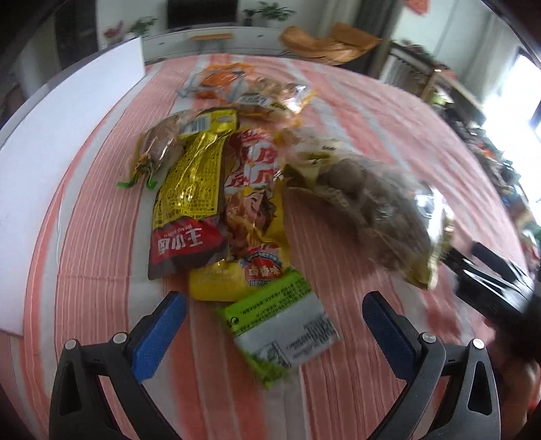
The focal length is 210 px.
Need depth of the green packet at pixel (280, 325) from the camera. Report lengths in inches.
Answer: roughly 3.9 inches
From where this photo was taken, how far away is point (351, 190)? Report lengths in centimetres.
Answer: roughly 11.4 centimetres
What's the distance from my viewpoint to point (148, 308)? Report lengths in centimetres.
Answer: roughly 10.4 centimetres
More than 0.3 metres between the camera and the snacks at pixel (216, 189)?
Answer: no
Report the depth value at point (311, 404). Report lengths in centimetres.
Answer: roughly 9.0 centimetres
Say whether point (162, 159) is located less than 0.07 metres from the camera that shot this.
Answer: no
